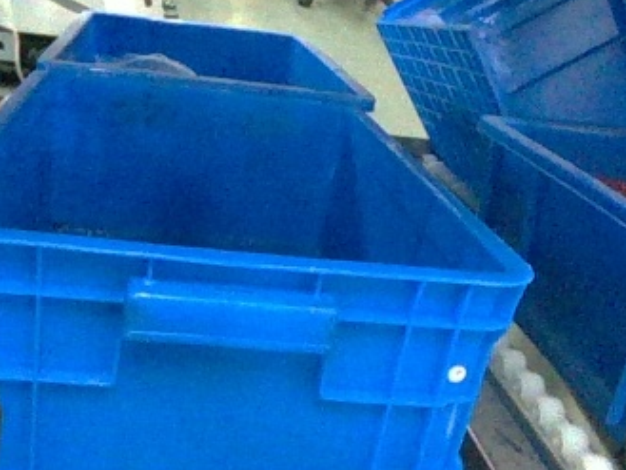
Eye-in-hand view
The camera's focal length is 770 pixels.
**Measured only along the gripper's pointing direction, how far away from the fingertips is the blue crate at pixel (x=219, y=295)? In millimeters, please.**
~221 mm

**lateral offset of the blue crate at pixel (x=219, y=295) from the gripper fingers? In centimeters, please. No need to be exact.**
2 cm to the left

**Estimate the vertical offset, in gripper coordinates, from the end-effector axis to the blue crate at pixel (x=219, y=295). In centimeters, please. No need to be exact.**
14 cm down

